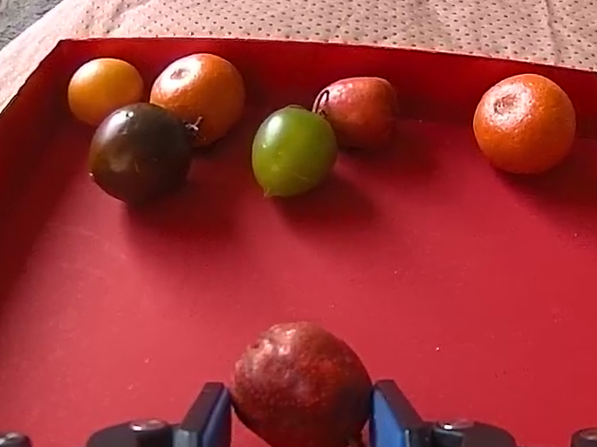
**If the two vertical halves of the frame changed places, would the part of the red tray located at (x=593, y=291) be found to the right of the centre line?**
No

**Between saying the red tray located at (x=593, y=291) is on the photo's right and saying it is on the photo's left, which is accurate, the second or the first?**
The first

